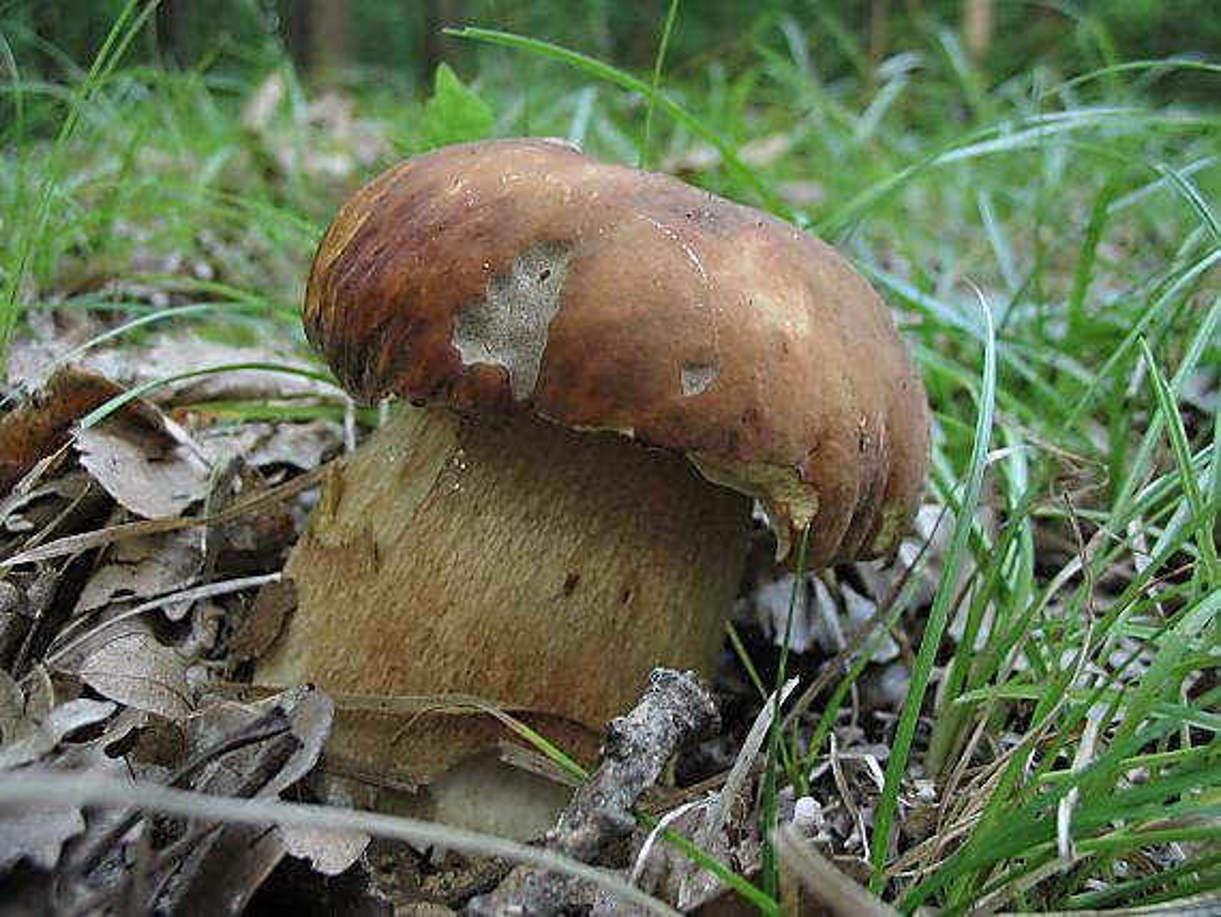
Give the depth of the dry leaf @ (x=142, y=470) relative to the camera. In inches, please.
11.6
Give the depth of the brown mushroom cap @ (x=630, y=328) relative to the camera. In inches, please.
9.1
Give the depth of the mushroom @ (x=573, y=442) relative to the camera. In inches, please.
10.3
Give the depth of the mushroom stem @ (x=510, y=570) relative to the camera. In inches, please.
10.3
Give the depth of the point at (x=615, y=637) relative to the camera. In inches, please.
10.4
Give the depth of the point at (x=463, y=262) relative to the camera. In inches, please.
9.4
